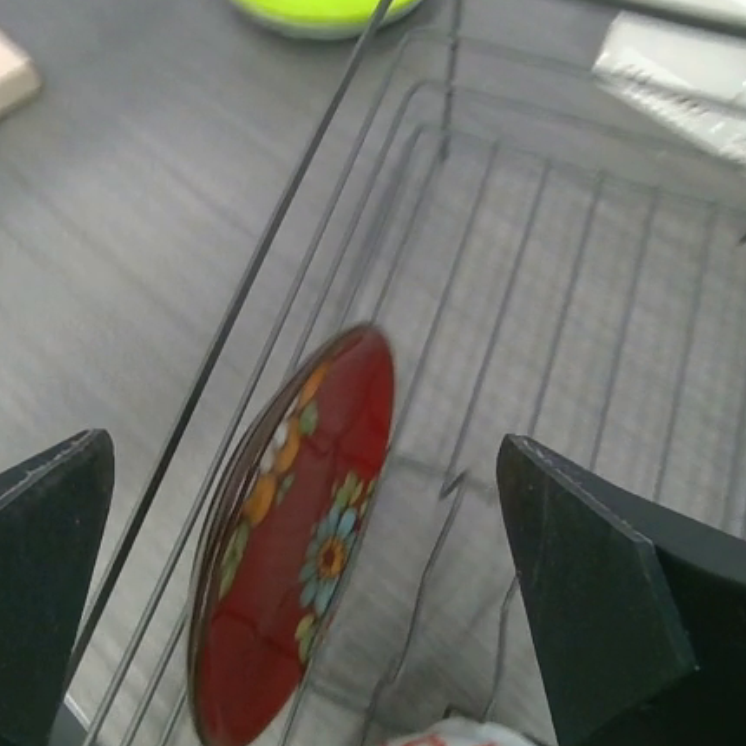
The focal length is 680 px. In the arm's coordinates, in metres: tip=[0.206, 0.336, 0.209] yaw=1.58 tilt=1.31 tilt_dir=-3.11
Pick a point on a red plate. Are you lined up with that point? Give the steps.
Red plate: at (295, 543)
Where the gripper would land, going straight down: (334, 570)
Offset right in the image ≈ -0.013 m
Offset up in the image ≈ 0.003 m
Image right, in the arm's axes = (cos(yaw), sin(yaw)) = (cos(1.58), sin(1.58)) = (-0.009, 1.000)
Image up, in the arm's axes = (-sin(yaw), cos(yaw)) = (-1.000, -0.009)
Move = offset right × image right + offset up × image up = -0.013 × (-0.009, 1.000) + 0.003 × (-1.000, -0.009) = (-0.003, -0.013) m
Goal = tip + move = (0.206, 0.336) + (-0.003, -0.013) = (0.203, 0.323) m
Length of the move = √((-0.003)² + (-0.013)²) = 0.013 m
Lined up (within 0.02 m)? 0.013 < 0.02, so yes
